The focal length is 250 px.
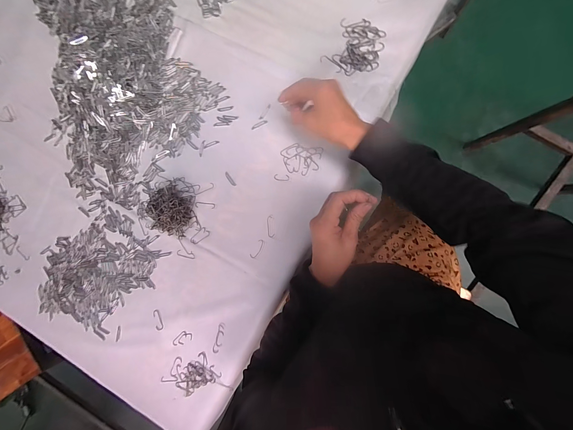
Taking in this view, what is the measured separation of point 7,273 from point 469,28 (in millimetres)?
1782

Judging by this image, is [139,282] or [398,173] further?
[139,282]

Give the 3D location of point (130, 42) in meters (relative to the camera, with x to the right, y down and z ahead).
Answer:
(-0.313, -0.348, 0.499)

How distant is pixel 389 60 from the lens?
43.7cm

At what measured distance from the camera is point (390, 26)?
435 millimetres

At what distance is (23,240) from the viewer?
22.44 inches

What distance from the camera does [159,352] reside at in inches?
20.35

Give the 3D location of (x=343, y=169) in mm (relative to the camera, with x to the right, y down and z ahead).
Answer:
(105, -83, 456)

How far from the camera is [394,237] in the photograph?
498 millimetres

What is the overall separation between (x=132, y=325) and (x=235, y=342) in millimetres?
229

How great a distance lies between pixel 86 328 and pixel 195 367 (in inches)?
10.31

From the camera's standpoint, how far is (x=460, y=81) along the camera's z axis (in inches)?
44.43

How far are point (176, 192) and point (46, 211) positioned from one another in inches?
12.65

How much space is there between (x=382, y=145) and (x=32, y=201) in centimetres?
74.5

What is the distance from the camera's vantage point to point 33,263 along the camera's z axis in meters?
0.557

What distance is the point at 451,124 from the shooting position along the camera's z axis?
116.7 centimetres

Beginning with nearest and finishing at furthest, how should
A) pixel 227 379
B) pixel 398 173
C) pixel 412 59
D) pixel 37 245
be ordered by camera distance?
1. pixel 398 173
2. pixel 412 59
3. pixel 227 379
4. pixel 37 245

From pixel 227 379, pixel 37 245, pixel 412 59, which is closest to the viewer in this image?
pixel 412 59

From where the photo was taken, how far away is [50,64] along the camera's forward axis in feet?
1.773

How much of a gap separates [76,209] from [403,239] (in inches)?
27.07

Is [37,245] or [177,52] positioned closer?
[177,52]

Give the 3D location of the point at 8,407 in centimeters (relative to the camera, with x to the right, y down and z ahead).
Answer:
(-173.8, 120.6, 155.0)
